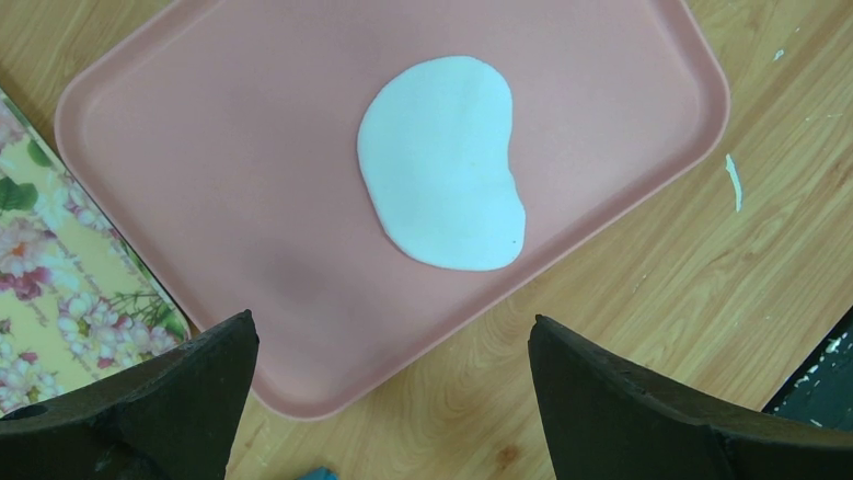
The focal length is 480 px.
### In the picture, is moving to the floral cloth near (52, 311) from the centre a move away from or towards the left edge?
(A) away from
(B) towards
(B) towards

### If the floral cloth near (52, 311) were knocked straight sideways toward the closer of the photo's left and right edges, which edge would it head for, left or right?
(A) right
(B) left
(B) left

